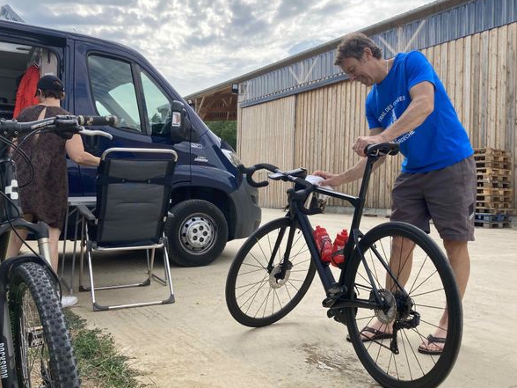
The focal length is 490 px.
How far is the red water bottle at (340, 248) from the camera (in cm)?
266.6
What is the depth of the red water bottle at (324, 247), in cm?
275.4
